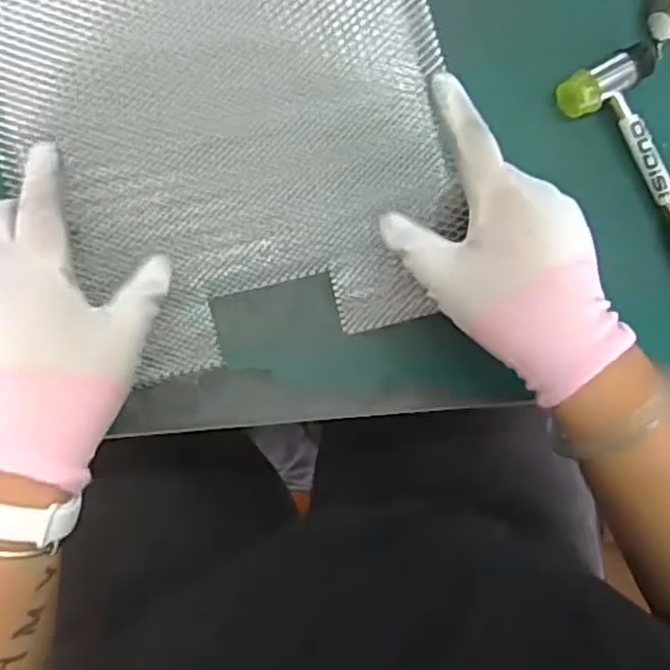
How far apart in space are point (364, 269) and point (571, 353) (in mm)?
140

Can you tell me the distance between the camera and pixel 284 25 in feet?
1.459

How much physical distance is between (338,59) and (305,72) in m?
0.021

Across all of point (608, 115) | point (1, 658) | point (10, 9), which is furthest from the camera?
point (608, 115)

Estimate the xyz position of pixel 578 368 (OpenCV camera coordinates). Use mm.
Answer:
(124, 17, 373)

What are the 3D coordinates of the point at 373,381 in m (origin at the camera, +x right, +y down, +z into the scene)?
(0.025, 0.030, 0.463)

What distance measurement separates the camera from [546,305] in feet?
1.227

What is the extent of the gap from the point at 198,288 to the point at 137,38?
0.475 feet

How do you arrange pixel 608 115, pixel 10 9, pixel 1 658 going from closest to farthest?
pixel 1 658 < pixel 10 9 < pixel 608 115

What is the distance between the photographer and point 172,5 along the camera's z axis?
0.439 metres

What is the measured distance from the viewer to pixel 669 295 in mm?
487

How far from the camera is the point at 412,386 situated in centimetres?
45.8

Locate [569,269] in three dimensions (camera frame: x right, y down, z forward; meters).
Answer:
(0.121, -0.033, 0.378)

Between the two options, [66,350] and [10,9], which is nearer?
[66,350]

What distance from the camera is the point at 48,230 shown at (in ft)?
1.218

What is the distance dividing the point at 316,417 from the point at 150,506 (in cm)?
24.8

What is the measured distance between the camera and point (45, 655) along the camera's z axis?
367 millimetres

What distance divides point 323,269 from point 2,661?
0.268 meters

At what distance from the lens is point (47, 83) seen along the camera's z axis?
0.423 metres

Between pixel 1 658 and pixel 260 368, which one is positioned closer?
pixel 1 658

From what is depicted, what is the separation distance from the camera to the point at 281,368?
0.462 meters

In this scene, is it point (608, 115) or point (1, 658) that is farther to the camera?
point (608, 115)

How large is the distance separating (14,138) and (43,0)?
0.080 m
